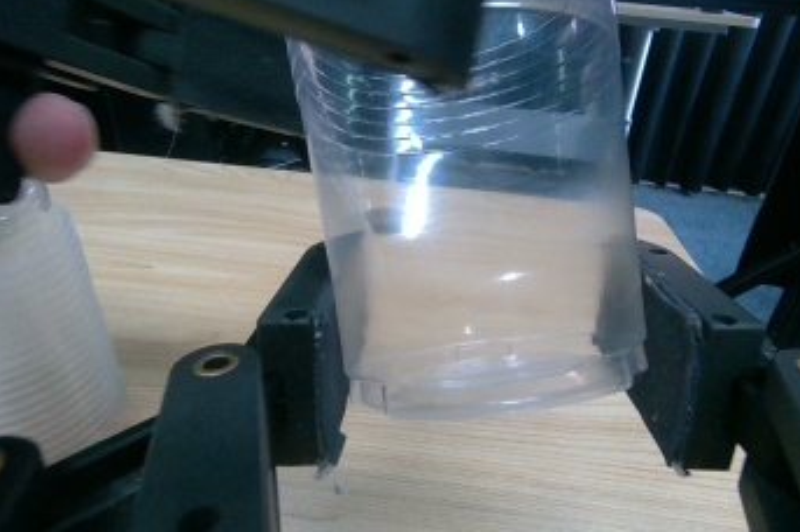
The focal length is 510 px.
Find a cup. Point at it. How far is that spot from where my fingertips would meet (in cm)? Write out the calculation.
Where the fingertips would meet: at (472, 280), depth ≈ 11.2 cm
Cup: at (476, 194), depth ≈ 7.4 cm
Ahead = object depth − fingertip depth = 7.4 − 11.2 = -3.8 cm
Right of the fingertips ≈ -0.2 cm
Down from the fingertips ≈ -1.5 cm
Distance = √(ahead² + right² + down²) = √((-3.8)² + (-0.2)² + (-1.5)²) = 4.1 cm
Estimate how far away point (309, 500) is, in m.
0.20
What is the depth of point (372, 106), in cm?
7.2
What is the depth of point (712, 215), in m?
1.97
